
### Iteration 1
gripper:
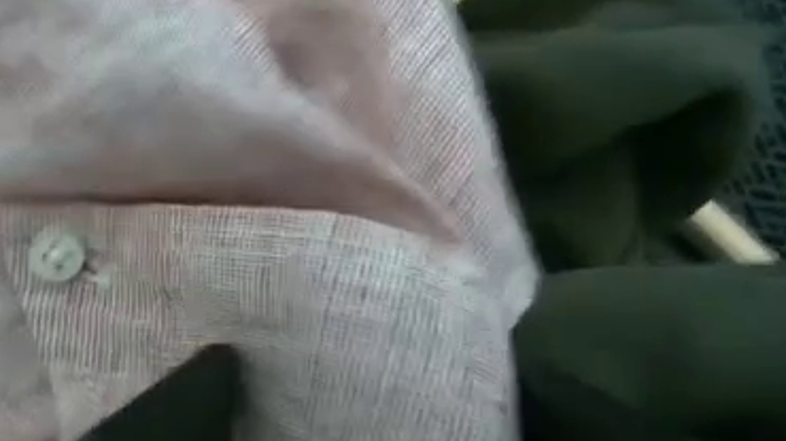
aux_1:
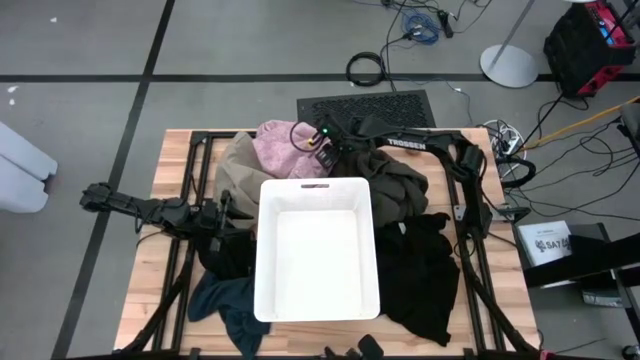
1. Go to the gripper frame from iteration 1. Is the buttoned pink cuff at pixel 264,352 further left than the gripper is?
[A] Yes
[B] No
[A] Yes

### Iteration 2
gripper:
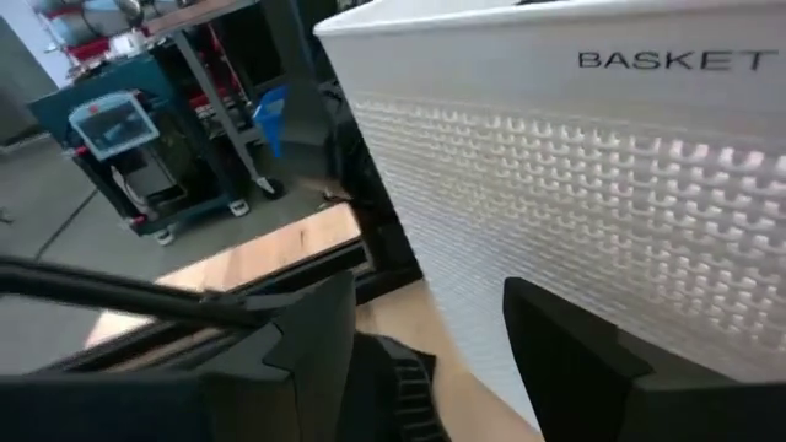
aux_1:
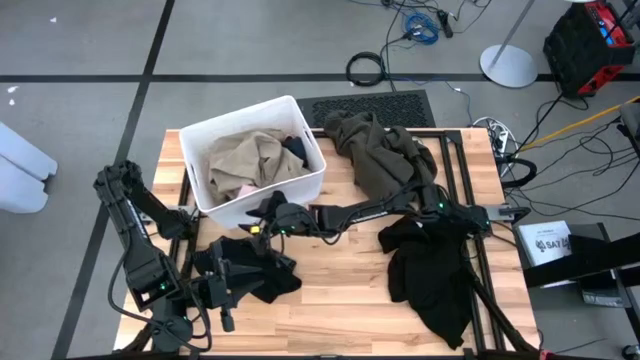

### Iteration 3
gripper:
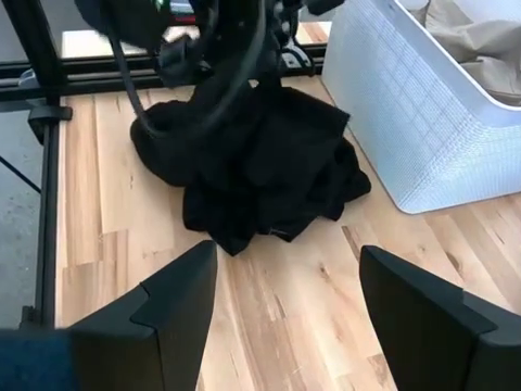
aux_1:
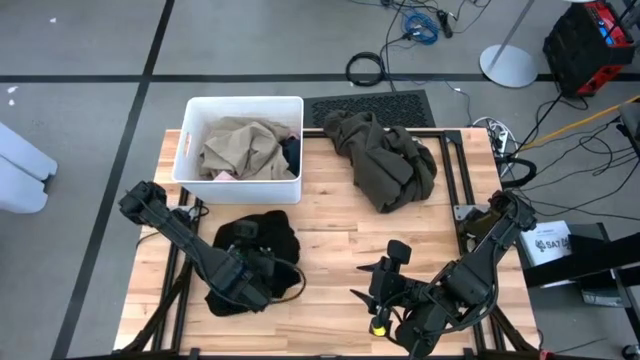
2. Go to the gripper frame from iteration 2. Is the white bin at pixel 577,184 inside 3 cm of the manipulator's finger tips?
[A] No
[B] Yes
[A] No
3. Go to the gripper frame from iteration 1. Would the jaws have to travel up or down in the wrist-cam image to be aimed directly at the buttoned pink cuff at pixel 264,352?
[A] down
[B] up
[B] up
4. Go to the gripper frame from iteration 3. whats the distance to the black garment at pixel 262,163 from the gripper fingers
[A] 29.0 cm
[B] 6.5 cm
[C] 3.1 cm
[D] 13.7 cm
[A] 29.0 cm
